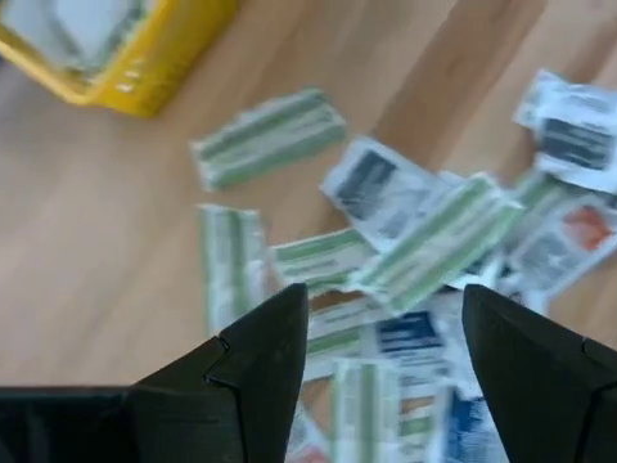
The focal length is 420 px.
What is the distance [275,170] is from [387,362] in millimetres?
119

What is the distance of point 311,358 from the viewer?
21.5 centimetres

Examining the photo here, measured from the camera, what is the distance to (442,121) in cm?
22.2

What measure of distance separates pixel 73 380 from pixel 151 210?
0.333 ft

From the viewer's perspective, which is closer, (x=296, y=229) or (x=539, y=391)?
(x=539, y=391)

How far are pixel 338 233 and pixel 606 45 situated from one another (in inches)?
7.04

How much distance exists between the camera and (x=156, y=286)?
9.36 inches

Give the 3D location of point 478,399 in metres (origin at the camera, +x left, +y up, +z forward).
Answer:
(-0.083, -0.081, 0.194)

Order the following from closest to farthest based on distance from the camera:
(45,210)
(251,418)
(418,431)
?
(251,418)
(418,431)
(45,210)

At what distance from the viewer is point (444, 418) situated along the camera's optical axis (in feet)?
0.643

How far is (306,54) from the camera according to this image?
24.2 centimetres

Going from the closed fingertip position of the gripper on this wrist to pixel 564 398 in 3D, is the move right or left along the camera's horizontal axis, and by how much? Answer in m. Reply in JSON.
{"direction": "right", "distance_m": 0.019}

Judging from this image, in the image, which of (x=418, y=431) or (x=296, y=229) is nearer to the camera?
(x=418, y=431)

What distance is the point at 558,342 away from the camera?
6.8 centimetres

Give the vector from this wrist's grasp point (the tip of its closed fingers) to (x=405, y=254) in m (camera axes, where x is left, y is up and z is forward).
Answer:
(-0.029, 0.008, 0.101)

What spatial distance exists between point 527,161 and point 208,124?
178 mm

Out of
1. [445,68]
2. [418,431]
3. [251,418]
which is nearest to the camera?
[251,418]

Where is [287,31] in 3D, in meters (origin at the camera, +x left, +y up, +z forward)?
(0.012, 0.117, 0.246)

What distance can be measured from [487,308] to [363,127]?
163 millimetres

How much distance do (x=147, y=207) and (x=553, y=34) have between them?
24.8 centimetres

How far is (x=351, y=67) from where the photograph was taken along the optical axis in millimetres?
236

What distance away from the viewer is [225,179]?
0.239 m

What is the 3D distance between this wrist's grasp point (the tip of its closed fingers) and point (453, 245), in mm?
110

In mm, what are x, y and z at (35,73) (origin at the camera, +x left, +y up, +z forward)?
(124, 72, 202)

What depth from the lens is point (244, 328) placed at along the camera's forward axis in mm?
79

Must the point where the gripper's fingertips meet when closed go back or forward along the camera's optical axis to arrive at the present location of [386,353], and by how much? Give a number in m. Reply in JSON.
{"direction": "forward", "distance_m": 0.098}

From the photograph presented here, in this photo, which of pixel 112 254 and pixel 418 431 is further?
pixel 112 254
